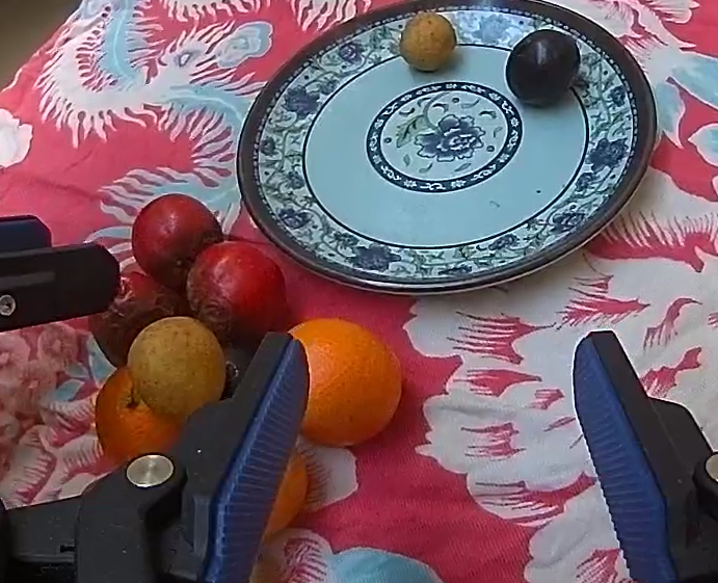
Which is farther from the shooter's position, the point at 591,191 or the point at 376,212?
the point at 376,212

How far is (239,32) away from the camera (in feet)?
0.993

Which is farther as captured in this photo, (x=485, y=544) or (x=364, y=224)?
(x=364, y=224)

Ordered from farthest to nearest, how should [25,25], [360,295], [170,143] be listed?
[25,25] > [170,143] > [360,295]

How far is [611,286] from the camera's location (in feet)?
0.589

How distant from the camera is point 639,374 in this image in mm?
164

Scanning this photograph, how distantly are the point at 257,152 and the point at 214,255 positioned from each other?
5.9 centimetres

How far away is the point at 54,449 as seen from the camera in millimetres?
194

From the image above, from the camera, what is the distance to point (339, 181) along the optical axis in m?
0.223

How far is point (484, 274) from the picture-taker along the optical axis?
177 mm

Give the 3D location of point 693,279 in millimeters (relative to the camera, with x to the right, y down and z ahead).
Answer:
(98, -1, 171)

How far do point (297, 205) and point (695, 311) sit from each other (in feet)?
0.437

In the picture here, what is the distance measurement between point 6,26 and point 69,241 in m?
1.925

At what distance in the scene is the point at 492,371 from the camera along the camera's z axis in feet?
0.579

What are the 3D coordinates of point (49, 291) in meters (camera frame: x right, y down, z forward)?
(-0.078, 0.003, 0.148)

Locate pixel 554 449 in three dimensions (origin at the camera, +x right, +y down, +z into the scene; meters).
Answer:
(0.049, 0.042, 0.157)

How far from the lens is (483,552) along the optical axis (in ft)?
0.489

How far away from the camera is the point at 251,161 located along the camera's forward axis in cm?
22.6

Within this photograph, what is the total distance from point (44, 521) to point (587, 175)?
18.2 centimetres

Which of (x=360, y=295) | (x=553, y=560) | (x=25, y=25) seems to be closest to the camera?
(x=553, y=560)

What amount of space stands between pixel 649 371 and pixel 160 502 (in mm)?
135

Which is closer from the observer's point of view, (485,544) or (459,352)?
(485,544)

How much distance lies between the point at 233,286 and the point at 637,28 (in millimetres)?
198
